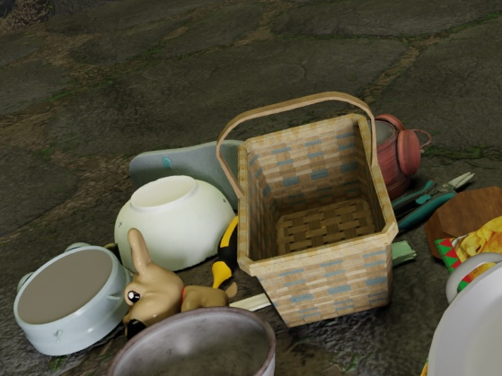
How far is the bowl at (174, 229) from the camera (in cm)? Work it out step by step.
Edges: (116, 216), (235, 216)
Physical size across the view: about 14.4 cm
Size in the image = 235 - 116 = 119 px
Focal length: about 820 px
Distance from the camera = focal length * physical size / size in the image = 820 * 14.4 / 119 = 99.2 cm
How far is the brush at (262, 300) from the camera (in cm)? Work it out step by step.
Edges: (242, 309), (411, 247)
Physical size across the view: about 18.8 cm
Size in the image = sqrt((411 - 242)^2 + (309 - 247)^2) = 180 px
Distance from the camera = focal length * physical size / size in the image = 820 * 18.8 / 180 = 85.6 cm
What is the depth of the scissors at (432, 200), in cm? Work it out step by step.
Edges: (397, 218), (473, 173)
Physical size across the view: about 10.3 cm
Size in the image = sqrt((473 - 397)^2 + (218 - 173)^2) = 88 px
Distance from the camera = focal length * physical size / size in the image = 820 * 10.3 / 88 = 96.0 cm
